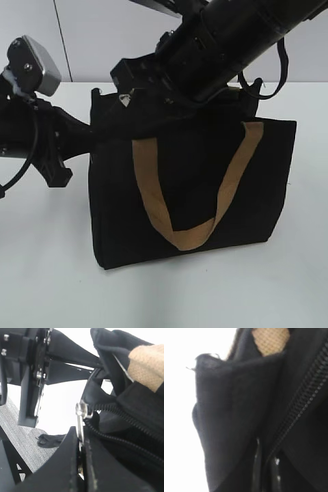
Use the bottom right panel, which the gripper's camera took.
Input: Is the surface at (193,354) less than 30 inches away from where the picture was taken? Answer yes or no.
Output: Yes.
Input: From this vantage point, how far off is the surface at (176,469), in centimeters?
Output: 27.0 centimeters.
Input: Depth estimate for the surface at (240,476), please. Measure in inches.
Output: 3.2 inches.
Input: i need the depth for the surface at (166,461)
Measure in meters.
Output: 0.275 meters.
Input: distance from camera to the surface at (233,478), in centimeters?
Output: 8.0 centimeters.
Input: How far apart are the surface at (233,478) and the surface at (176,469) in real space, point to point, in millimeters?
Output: 212 millimeters.
